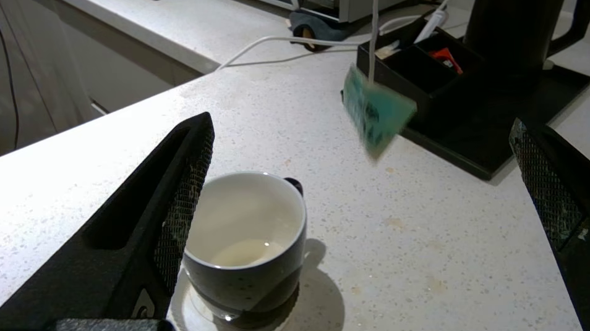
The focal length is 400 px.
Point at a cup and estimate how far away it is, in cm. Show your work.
Position in the image: (245, 241)
Endpoints: (230, 324), (259, 172)
Size in pixels = √((259 - 230)² + (324 - 172)²) = 155 px
Physical size ≈ 11.3 cm
Depth = focal length · physical size / size in pixels = 400 · 11.3 / 155 = 29.2 cm
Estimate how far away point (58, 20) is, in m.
1.152
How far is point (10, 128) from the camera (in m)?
1.485
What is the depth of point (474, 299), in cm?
33.5
